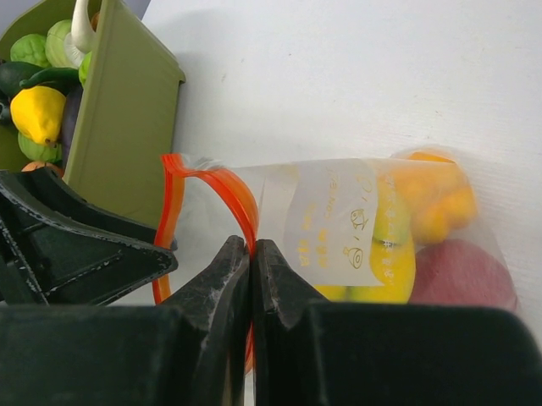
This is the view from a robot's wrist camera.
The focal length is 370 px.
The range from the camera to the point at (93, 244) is 22.3 centimeters.
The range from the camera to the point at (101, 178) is 38.3 centimeters.
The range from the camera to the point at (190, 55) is 57.2 centimeters.
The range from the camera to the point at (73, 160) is 34.9 centimeters.
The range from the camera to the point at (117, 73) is 41.2 centimeters.
